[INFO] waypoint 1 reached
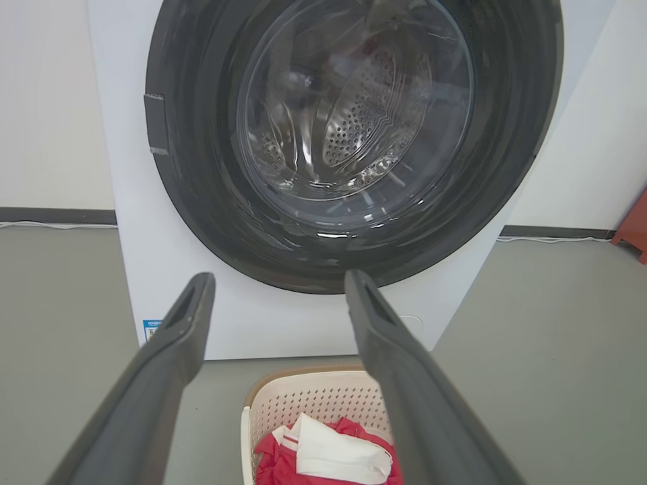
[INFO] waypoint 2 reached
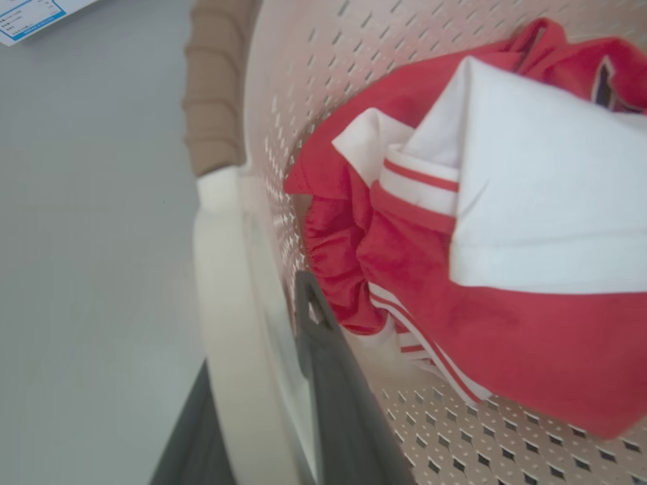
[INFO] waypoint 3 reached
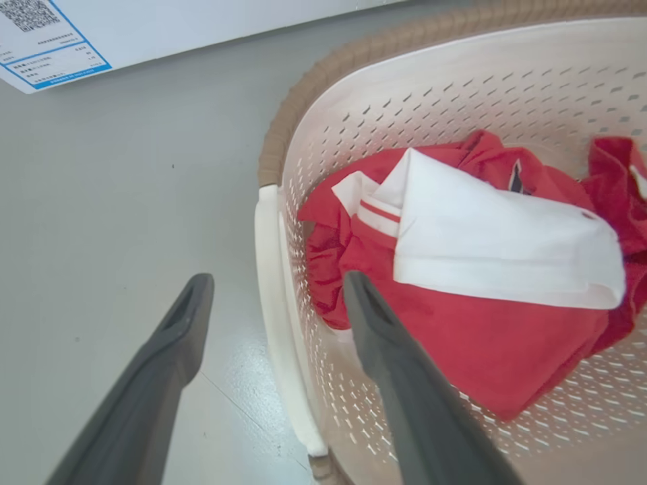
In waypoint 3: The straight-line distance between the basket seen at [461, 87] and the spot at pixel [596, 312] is 6 inches.
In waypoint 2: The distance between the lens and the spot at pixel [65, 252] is 7 inches.
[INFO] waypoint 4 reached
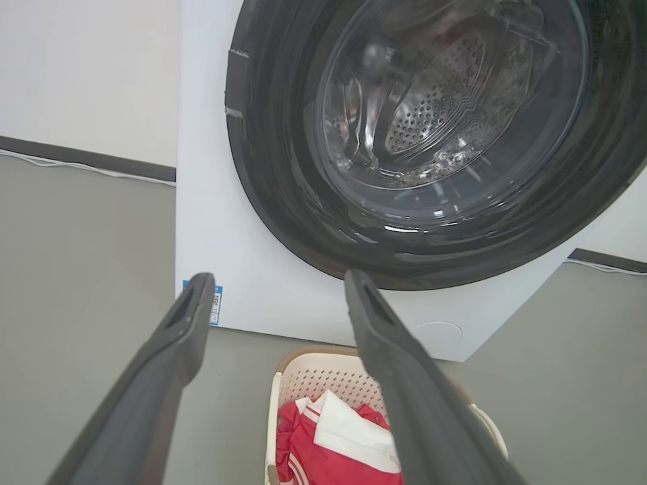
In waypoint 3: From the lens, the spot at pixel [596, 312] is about 8 inches away.
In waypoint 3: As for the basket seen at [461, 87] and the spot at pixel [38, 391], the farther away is the spot at pixel [38, 391].
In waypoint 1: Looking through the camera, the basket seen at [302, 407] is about 21 inches away.
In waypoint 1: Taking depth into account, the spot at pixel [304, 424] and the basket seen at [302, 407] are 2 inches apart.
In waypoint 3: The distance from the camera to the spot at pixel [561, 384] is 10 inches.
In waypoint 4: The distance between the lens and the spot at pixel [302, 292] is 23 inches.
